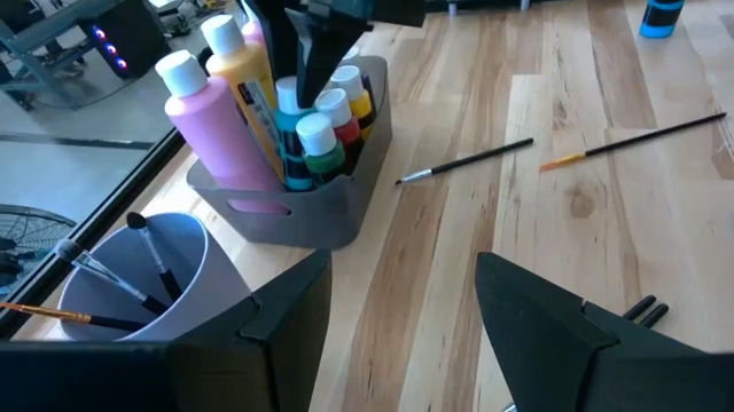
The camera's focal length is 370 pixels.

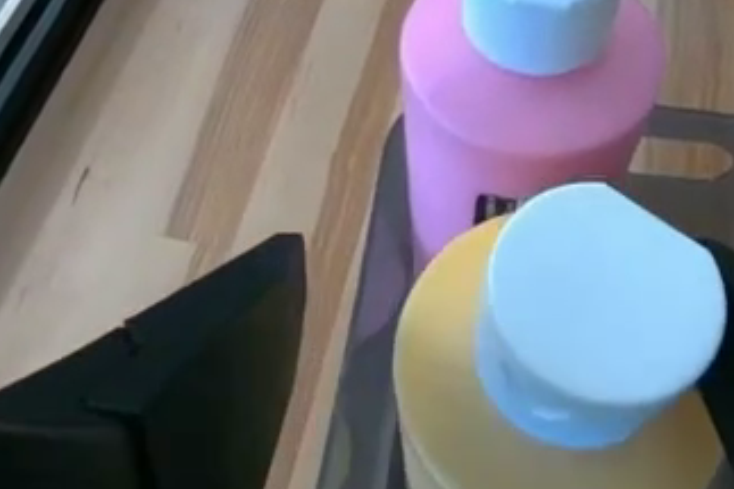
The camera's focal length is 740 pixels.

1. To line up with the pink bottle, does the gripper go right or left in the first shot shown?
left
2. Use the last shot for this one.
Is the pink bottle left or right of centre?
right
